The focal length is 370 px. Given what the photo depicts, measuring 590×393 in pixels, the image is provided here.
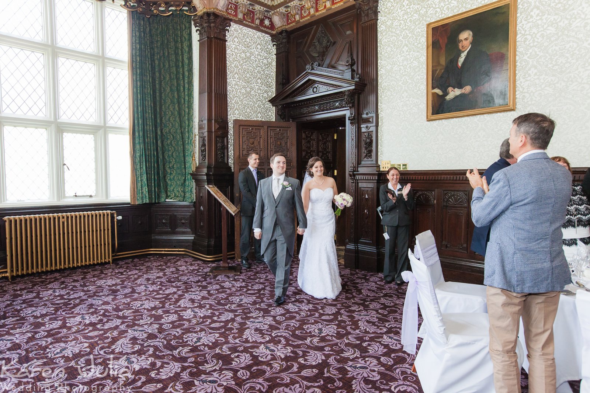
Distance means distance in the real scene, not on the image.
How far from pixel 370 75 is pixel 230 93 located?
2.56 metres

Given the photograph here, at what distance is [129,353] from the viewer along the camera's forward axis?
3.04 meters

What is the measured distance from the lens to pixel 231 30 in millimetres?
6836

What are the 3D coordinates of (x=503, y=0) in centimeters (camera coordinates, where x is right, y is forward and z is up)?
(255, 454, 240)

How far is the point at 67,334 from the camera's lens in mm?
3412

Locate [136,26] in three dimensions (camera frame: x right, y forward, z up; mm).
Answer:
(-2740, 6422, 2937)

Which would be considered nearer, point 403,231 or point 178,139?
point 403,231

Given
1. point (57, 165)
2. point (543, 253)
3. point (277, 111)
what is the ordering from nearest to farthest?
1. point (543, 253)
2. point (57, 165)
3. point (277, 111)

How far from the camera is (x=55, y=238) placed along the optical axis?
18.3ft

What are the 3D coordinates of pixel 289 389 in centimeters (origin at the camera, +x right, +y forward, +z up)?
(-4, 253, -131)

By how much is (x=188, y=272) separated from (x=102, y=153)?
2.68 m

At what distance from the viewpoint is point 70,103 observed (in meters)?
6.07

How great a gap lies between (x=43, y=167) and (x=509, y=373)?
6552mm

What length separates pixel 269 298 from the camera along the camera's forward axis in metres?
4.45

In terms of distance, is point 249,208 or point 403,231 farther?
point 249,208

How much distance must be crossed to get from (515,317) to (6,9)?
7.18m

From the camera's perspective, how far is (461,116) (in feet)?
16.3

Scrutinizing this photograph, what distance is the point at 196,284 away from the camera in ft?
16.5

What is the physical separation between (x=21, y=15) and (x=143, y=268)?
420 centimetres

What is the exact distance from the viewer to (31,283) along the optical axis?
499cm

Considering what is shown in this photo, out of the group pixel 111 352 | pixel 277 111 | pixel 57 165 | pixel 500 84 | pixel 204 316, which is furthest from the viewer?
pixel 277 111

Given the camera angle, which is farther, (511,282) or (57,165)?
(57,165)

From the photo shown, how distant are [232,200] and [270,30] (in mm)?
3470
